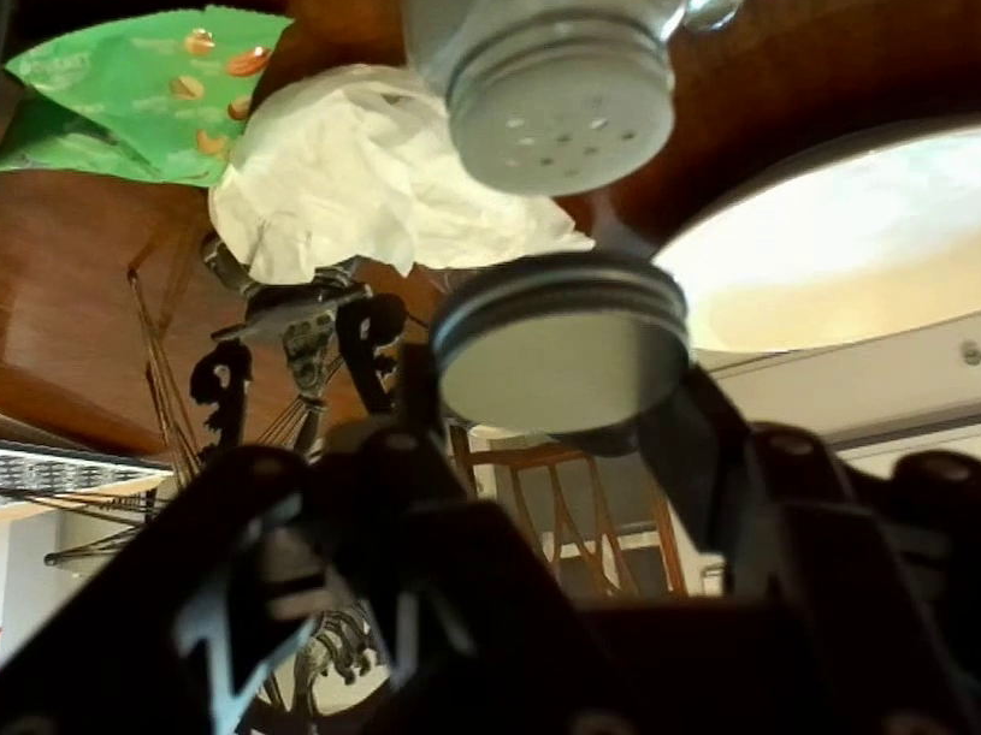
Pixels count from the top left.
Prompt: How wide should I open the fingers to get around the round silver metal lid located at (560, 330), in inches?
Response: I'd say 1.5 in.

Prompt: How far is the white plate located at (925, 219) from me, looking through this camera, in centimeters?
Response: The depth is 40.8 cm.

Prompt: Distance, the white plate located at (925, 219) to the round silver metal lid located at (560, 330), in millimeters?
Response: It's about 354 mm.

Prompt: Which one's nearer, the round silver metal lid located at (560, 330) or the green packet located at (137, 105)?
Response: That's the round silver metal lid.

